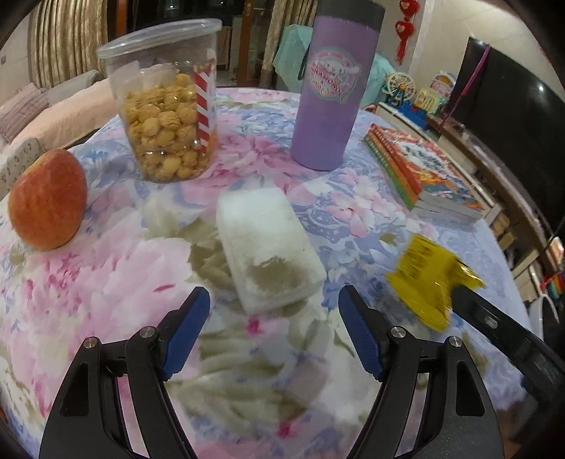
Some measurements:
Measured point to point, the purple tumbler at pixel (x=350, y=59) and the snack jar at pixel (x=161, y=69) are 0.15 m apart.
Checking the purple tumbler at pixel (x=350, y=59) against the snack jar at pixel (x=161, y=69), the one with less depth is the snack jar.
Measured across, the white tissue pack at pixel (x=273, y=262) comes to 0.05 m.
The camera sees the white tissue pack at pixel (x=273, y=262) at a depth of 0.12 m.
